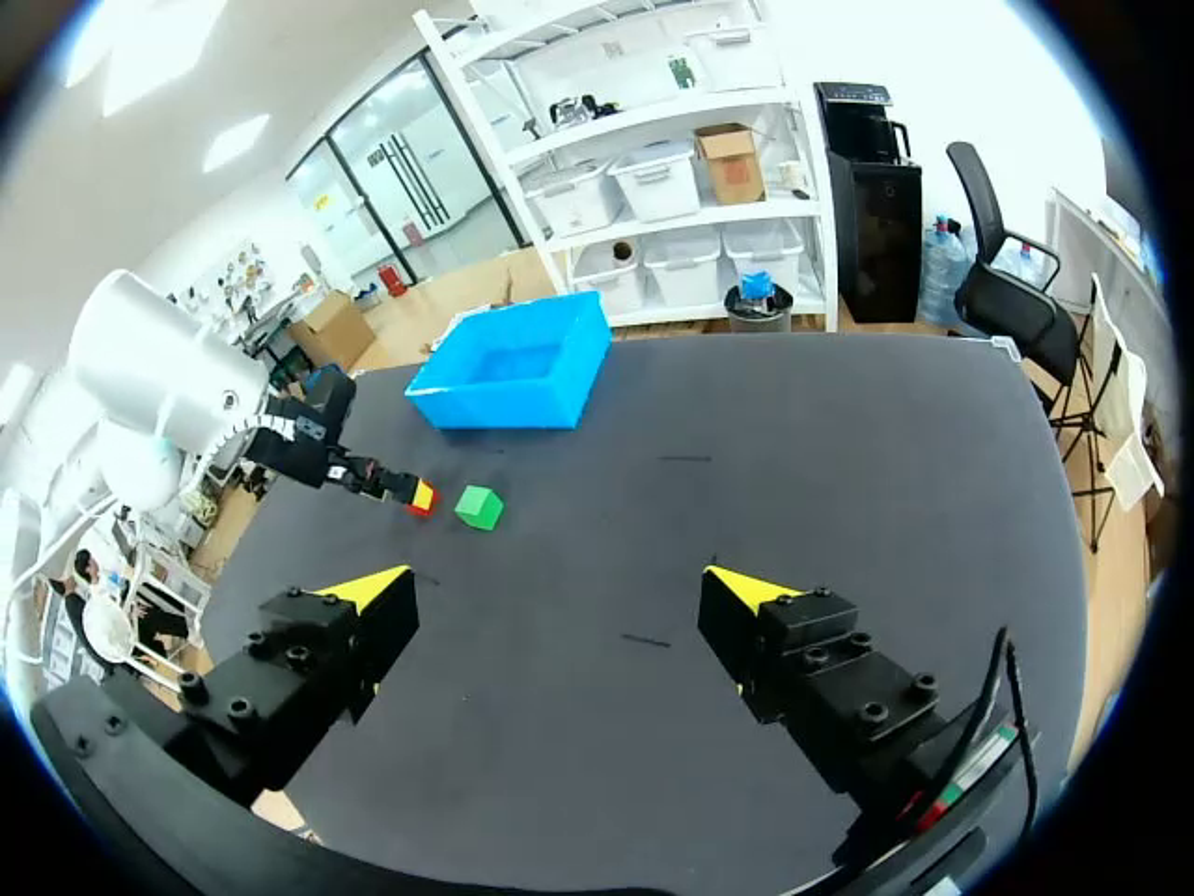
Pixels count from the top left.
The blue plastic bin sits 52.6 cm from the camera.
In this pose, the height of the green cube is 2.7 cm.
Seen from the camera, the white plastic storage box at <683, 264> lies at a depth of 136.4 cm.
